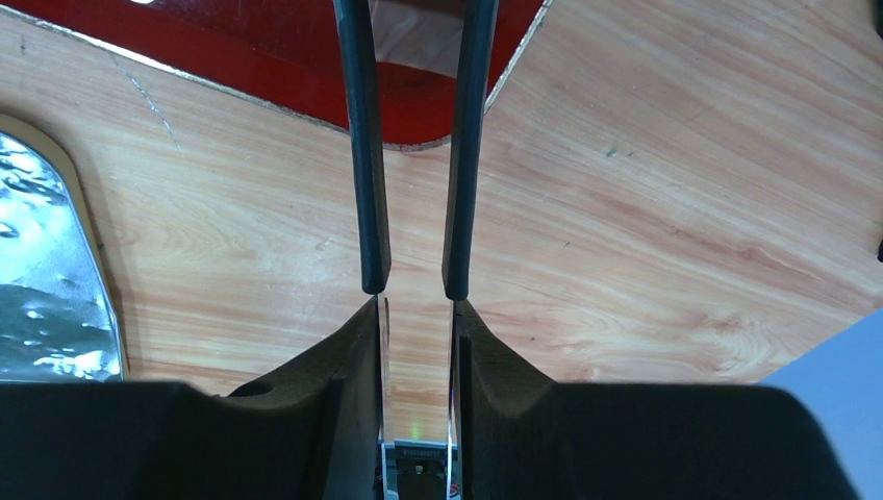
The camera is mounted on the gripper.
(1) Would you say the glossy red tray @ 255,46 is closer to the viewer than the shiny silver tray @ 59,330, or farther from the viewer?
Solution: closer
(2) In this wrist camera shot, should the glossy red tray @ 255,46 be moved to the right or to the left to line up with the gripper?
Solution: right
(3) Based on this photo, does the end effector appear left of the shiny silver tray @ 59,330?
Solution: no
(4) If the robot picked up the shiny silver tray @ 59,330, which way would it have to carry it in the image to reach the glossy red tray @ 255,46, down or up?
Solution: up
